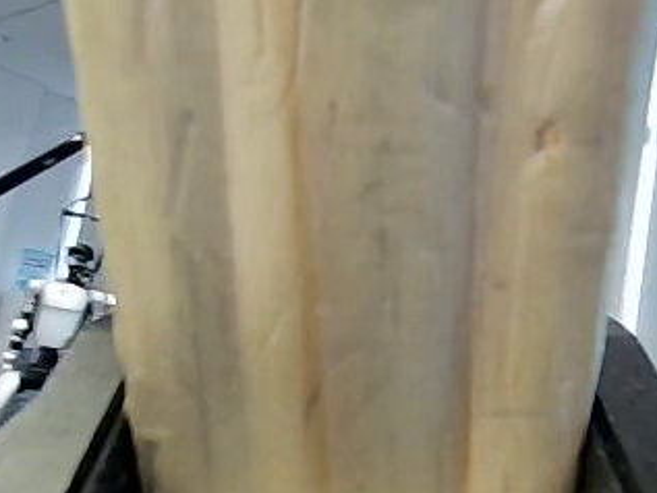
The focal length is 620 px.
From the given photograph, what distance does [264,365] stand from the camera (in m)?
0.060

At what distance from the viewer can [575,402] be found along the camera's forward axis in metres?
0.059

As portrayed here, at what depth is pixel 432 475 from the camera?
62mm

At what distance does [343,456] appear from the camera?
6.2cm

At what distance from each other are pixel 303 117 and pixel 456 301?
0.021m

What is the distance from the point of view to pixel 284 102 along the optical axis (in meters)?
0.053

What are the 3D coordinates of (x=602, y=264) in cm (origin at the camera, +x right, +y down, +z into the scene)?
(2.5, 0.2, 5.6)

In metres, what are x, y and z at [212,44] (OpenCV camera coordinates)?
(-0.010, -0.017, 0.053)

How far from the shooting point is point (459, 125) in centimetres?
5.3

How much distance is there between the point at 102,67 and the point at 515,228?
0.127ft

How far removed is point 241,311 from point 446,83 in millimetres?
27

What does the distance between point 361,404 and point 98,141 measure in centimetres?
3.4

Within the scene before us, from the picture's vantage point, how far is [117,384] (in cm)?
6.7

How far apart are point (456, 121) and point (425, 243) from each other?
11 mm

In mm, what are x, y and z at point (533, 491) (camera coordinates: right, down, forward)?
(21, 25, 62)

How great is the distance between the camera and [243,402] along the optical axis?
0.201 feet

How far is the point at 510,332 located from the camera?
0.058 metres

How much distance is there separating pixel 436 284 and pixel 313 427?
19 mm
